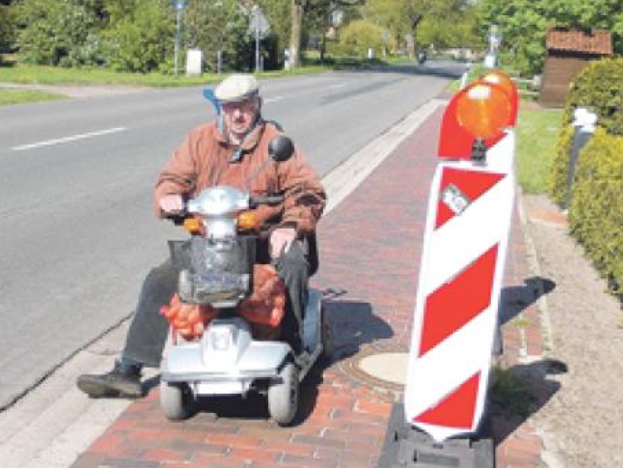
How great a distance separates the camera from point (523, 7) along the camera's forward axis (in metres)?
41.3

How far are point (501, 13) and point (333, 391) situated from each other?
44713mm

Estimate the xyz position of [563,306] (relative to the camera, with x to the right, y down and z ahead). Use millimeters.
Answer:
(2033, 583, 7986)

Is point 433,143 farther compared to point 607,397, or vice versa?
point 433,143

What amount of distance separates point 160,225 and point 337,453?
5831mm

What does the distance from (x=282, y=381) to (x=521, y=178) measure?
12.1 meters

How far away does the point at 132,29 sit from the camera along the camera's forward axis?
41475 mm

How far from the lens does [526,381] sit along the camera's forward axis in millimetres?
5932

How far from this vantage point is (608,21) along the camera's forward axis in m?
36.3

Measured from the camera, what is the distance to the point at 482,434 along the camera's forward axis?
4908mm

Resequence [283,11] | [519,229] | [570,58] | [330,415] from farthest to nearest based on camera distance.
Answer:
[283,11] > [570,58] > [519,229] > [330,415]

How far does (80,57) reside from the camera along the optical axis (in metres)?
42.1

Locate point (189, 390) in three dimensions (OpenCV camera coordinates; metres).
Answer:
(-0.63, 0.80, 5.12)

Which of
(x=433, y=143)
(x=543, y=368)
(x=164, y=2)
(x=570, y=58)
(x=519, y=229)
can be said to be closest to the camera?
(x=543, y=368)

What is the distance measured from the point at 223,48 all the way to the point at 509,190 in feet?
147

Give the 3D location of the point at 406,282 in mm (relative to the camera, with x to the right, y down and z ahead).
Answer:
(794, 409, 8317)

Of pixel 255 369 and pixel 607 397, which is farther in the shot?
pixel 607 397

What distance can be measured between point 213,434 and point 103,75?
34.3 m

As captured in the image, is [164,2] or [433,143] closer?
[433,143]

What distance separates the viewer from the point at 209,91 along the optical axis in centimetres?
545

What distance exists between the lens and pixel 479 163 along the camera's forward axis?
4.56m

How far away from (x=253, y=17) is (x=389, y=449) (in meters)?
46.0

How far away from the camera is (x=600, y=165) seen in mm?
9856
